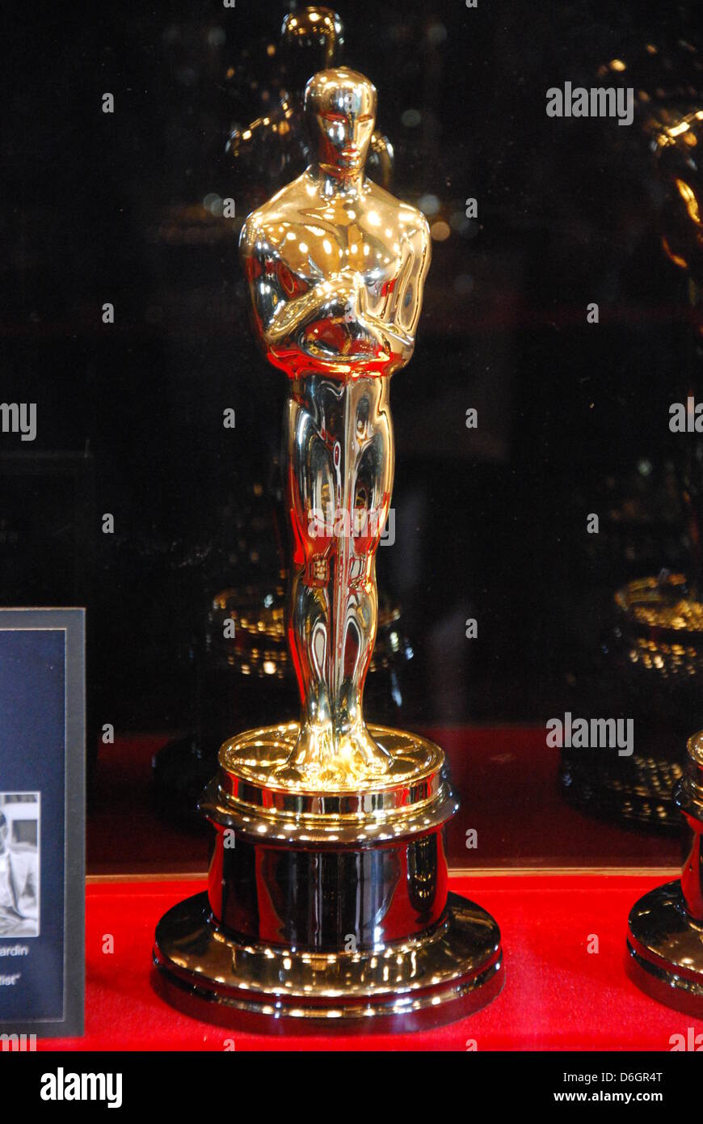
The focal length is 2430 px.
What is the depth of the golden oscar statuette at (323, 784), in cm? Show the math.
Edges: (335, 66), (335, 1028)
Physical size ~ 35.4 cm
Size in pixels = 1028 - 66 = 962 px
Distance = focal length * physical size / size in pixels = 2430 * 35.4 / 962 = 89.4 cm
